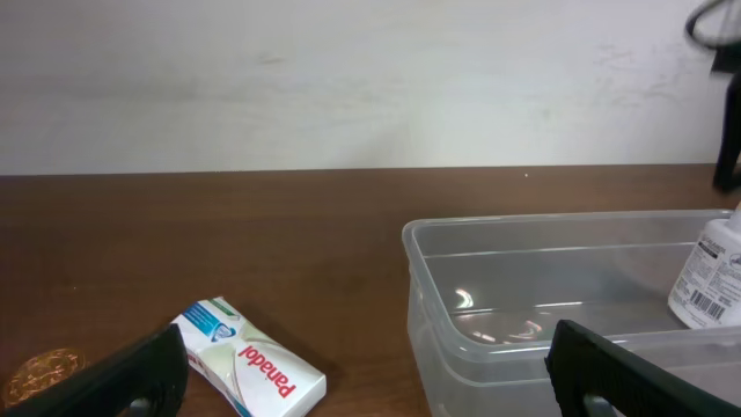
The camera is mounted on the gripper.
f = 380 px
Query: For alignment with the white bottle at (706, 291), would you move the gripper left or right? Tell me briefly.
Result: Confirmed: right.
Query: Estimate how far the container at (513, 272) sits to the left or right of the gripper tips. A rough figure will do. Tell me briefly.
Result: Maybe 12 centimetres to the right.
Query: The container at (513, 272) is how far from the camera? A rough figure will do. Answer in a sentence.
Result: The depth is 33 centimetres.
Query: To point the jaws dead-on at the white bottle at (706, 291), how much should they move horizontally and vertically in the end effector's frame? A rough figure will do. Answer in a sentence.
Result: The gripper should go 29 centimetres to the right and 13 centimetres down.
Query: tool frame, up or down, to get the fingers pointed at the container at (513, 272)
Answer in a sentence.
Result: In the gripper frame, the vertical direction toward the container at (513, 272) is down.
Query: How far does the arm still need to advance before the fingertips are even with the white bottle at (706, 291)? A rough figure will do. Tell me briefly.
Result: Approx. 18 centimetres.
